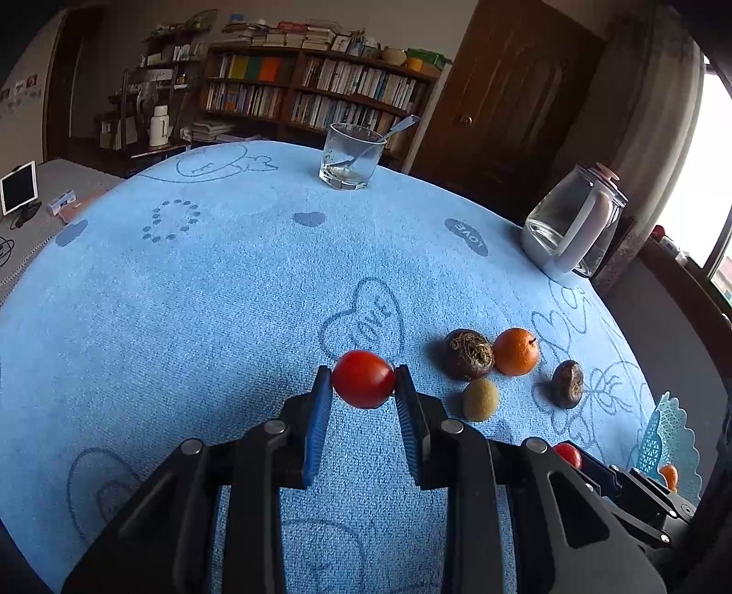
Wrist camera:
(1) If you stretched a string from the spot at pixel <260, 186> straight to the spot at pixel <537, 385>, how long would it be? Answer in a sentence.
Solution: A string stretched from the spot at pixel <260, 186> to the spot at pixel <537, 385> would measure 34.1 cm.
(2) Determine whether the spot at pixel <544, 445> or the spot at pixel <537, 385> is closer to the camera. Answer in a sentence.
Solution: Comparing the spot at pixel <544, 445> with the spot at pixel <537, 385>, the nearer to the camera is the spot at pixel <544, 445>.
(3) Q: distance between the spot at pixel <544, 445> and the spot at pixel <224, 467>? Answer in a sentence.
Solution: As the crow flies, the spot at pixel <544, 445> to the spot at pixel <224, 467> is 9.5 cm.
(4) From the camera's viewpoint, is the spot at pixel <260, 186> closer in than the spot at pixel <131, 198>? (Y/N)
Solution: N
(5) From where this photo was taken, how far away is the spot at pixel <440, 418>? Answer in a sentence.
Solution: The photo places the spot at pixel <440, 418> at a depth of 8.6 cm.
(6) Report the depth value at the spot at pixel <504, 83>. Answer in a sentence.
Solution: The spot at pixel <504, 83> lies at roughly 116.7 cm from the camera.
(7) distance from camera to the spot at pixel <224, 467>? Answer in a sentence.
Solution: From where the picture was taken, the spot at pixel <224, 467> is about 6.4 cm away.
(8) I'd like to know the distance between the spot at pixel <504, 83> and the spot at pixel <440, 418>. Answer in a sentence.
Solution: As the crow flies, the spot at pixel <504, 83> to the spot at pixel <440, 418> is 194.0 cm.
